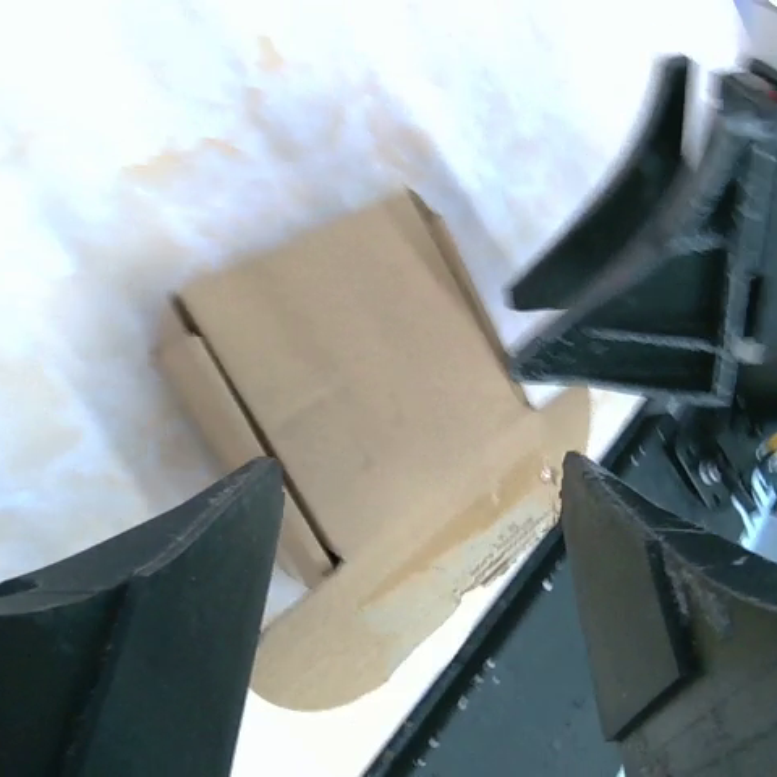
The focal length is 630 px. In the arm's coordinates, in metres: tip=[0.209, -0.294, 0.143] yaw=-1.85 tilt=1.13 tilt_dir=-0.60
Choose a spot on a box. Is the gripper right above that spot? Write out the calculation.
Box: pixel (339, 355)
Going straight down, the gripper lands at: (307, 476)
Gap right in the image ≈ 0.011 m
Gap up in the image ≈ 0.042 m
Image right, in the arm's axes = (cos(yaw), sin(yaw)) = (cos(-1.85), sin(-1.85)) = (-0.276, -0.961)
Image up, in the arm's axes = (-sin(yaw), cos(yaw)) = (0.961, -0.276)
Move = gap right × image right + gap up × image up = 0.011 × (-0.276, -0.961) + 0.042 × (0.961, -0.276) = (0.037, -0.022) m
Target = tip + move = (0.209, -0.294) + (0.037, -0.022) = (0.246, -0.316) m
Length of the move = √(0.037² + (-0.022)²) = 0.043 m
Lined up (within 0.02 m)? 0.043 ≥ 0.02, so no
